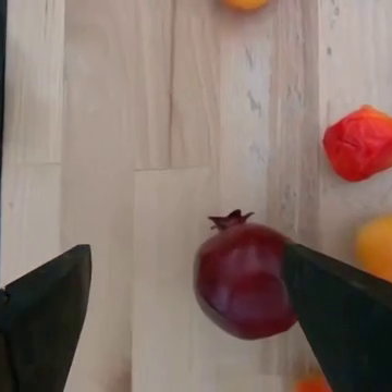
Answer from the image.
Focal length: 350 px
Prompt: Tell me the distance from the viewpoint to the pomegranate near (244, 277). Use centimeters.
Response: Approximately 13.4cm

Prompt: Gripper-frame vertical error to the pomegranate near (244, 277), in centimeters?
Response: Down 1.9cm

Prompt: Would the gripper have to move left or right to meet the pomegranate near (244, 277)?
Response: Right

